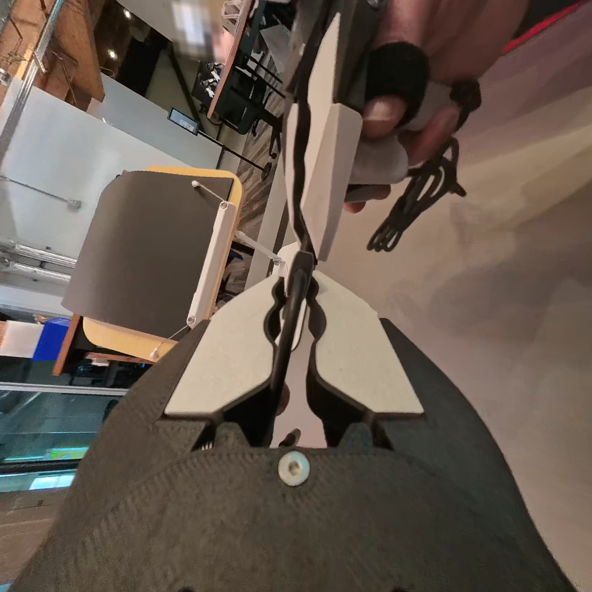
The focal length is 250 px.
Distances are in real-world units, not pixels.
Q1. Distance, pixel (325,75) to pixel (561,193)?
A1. 21.1 centimetres

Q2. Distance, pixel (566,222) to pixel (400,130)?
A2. 14.7 centimetres

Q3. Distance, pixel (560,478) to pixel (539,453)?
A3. 1.4 centimetres

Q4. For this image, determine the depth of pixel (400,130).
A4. 16.2 centimetres

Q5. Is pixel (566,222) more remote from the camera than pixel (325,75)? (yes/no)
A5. Yes

